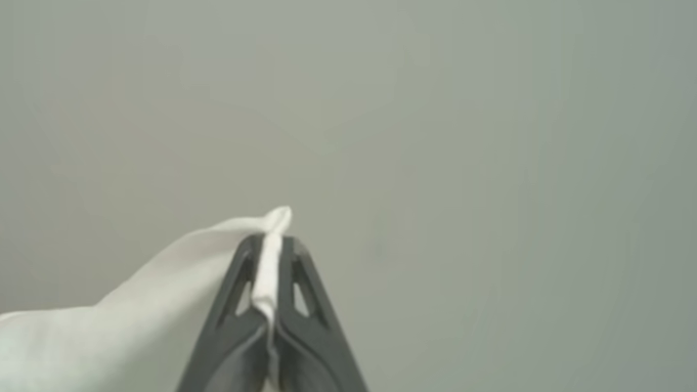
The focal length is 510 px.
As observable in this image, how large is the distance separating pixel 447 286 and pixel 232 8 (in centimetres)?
26.4

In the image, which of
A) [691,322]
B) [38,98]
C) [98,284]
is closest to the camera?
[38,98]

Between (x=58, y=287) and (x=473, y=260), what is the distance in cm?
33.7

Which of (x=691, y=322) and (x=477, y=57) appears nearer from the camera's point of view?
(x=477, y=57)

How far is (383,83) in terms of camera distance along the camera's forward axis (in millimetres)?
365

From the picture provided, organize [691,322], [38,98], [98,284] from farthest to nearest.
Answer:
[691,322]
[98,284]
[38,98]

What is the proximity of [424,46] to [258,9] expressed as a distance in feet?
0.383

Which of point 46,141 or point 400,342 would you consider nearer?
point 46,141

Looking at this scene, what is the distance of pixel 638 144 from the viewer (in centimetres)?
38.3

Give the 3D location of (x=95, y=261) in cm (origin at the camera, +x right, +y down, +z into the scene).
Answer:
(-20.6, 5.4, 38.3)

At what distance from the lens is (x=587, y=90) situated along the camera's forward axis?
37.1 cm

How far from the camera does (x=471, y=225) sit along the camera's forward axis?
0.400 m

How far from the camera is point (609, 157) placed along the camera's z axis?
388 millimetres

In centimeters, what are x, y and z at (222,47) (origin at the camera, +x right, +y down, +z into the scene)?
(-8.9, -10.6, 34.9)

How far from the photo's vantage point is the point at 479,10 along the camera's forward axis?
0.354 meters

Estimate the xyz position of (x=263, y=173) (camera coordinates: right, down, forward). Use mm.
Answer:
(-64, -17, 379)

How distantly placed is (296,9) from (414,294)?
0.763ft

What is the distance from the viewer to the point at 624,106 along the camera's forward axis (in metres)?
0.373

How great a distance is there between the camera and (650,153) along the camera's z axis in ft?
1.269

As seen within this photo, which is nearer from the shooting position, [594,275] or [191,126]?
[191,126]

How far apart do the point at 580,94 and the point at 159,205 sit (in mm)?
311

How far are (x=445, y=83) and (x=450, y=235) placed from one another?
0.114 m

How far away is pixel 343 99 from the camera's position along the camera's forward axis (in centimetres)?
36.6
